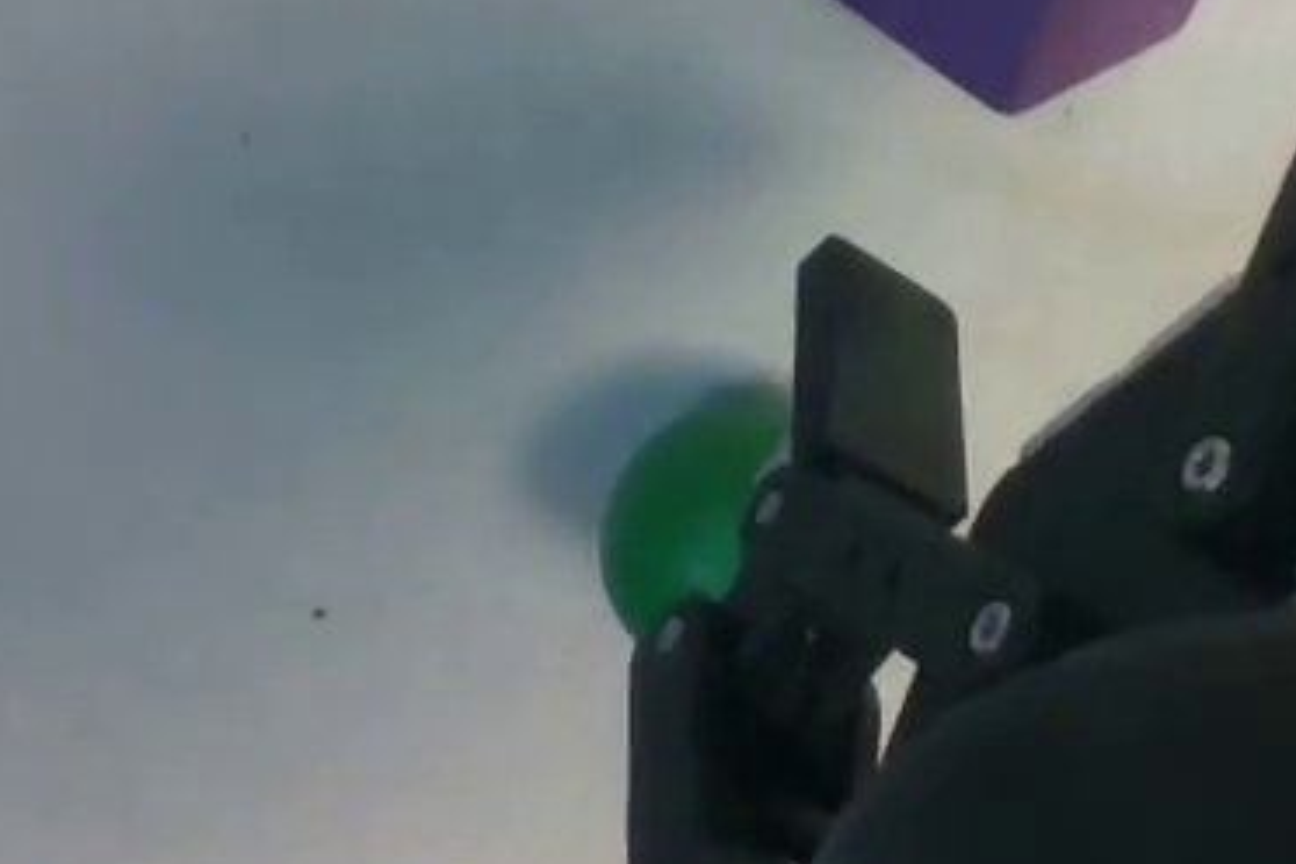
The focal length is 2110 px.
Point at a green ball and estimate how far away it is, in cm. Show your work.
Pixel: (677, 506)
Endpoints: (635, 631), (726, 394)
Size in pixels = √((726 − 635)² + (631 − 394)²) = 254 px
Actual size ≈ 3.8 cm
Depth = focal length × actual size / size in pixels = 2110 × 3.8 / 254 = 31.6 cm
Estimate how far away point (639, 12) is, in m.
0.283
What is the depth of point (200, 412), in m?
0.328
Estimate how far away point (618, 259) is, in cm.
31.1
